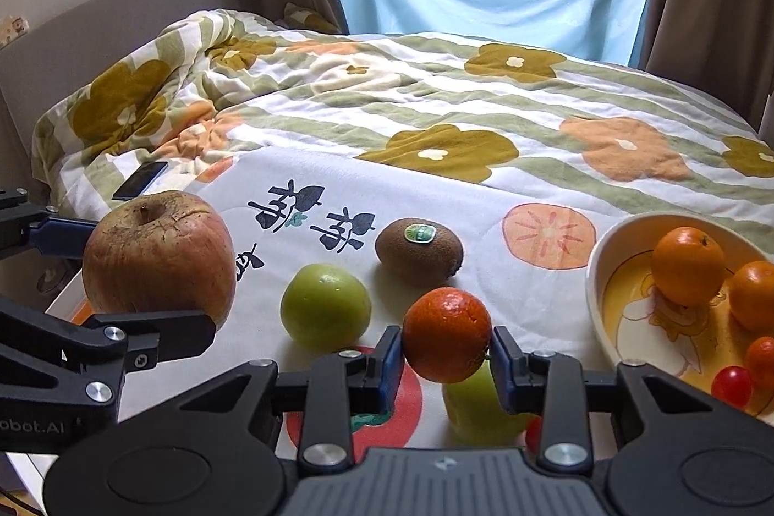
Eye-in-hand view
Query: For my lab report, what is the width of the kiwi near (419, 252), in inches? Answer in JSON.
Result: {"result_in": 2.4}
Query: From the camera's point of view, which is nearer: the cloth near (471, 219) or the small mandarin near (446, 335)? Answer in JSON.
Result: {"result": "small mandarin"}
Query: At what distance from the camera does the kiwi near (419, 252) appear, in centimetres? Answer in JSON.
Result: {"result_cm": 27.3}
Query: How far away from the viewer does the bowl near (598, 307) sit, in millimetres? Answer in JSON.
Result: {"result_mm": 252}
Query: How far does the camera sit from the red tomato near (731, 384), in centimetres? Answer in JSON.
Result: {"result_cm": 19.6}
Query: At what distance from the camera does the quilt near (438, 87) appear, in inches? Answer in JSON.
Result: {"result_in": 39.1}
